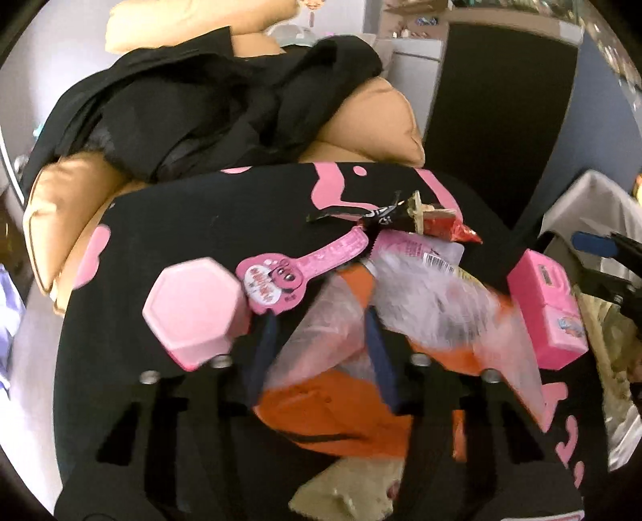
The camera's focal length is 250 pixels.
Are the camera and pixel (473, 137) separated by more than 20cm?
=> Yes
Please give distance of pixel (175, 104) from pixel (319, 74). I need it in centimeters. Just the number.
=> 22.4
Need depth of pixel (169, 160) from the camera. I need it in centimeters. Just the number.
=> 29.1
